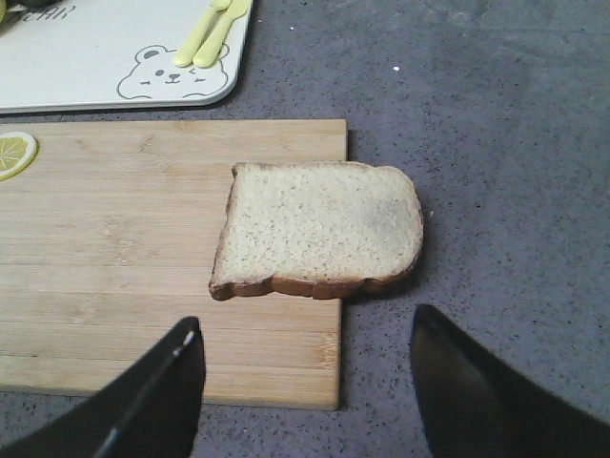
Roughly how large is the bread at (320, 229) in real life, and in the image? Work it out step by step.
True size ≈ 13.6 cm
Endpoints: (222, 231), (422, 228)
Apparent size = sqrt((422 - 222)^2 + (231 - 228)^2) = 200 px
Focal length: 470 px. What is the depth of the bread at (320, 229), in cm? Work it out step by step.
Distance = focal length * true size / apparent size = 470 * 13.6 / 200 = 32.0 cm
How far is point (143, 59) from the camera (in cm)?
51.1
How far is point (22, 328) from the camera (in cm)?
31.2
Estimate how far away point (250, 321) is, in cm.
30.0
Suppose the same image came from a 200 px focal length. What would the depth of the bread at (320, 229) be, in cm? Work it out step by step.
Distance = focal length * true size / apparent size = 200 * 13.6 / 200 = 13.6 cm
